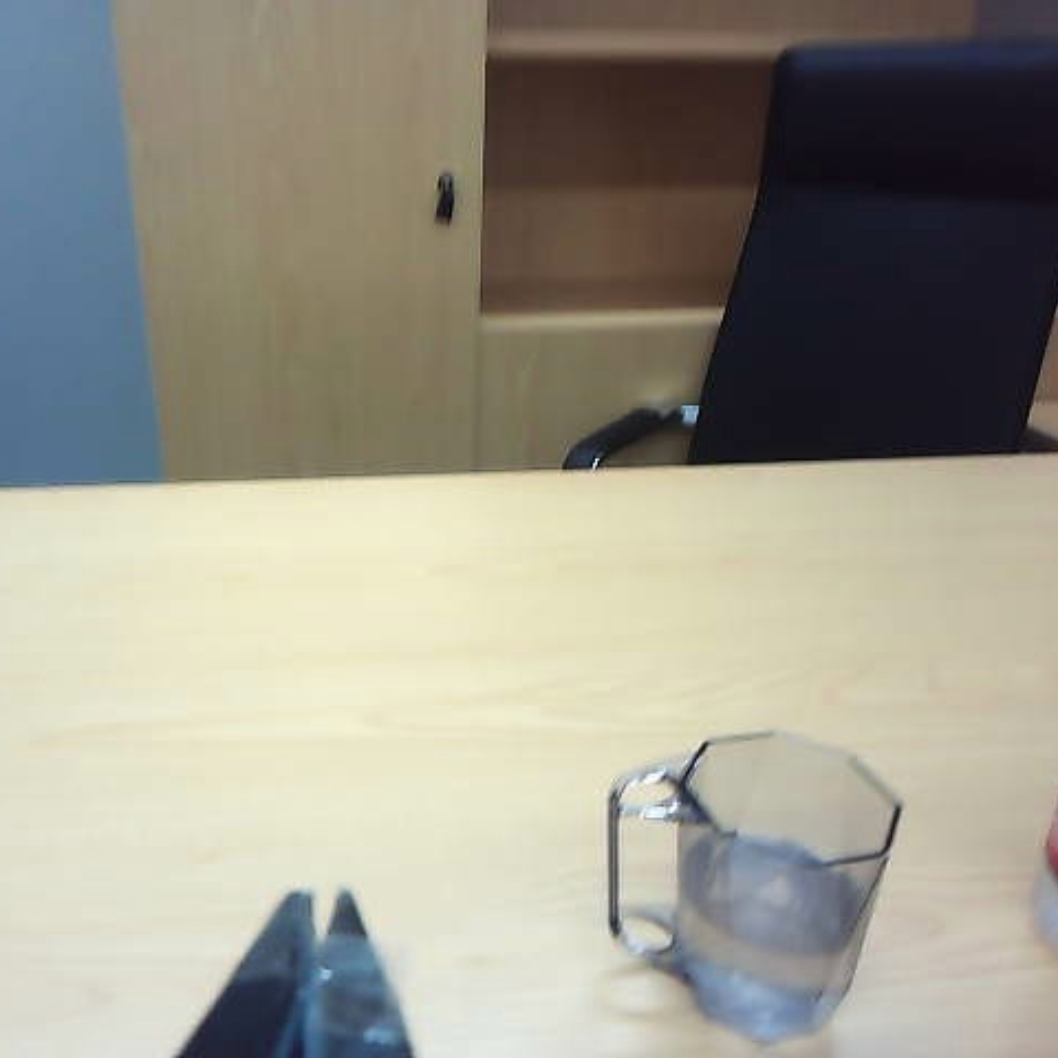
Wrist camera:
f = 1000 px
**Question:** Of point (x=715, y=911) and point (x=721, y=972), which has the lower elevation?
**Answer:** point (x=721, y=972)

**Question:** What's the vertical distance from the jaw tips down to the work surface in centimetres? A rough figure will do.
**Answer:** approximately 28 centimetres

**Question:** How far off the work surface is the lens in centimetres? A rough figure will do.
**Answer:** approximately 36 centimetres

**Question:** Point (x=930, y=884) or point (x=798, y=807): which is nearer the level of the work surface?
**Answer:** point (x=930, y=884)

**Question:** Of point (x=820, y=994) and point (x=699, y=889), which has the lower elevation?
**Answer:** point (x=820, y=994)

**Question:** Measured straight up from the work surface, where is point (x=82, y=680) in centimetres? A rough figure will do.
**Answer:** approximately 0 centimetres

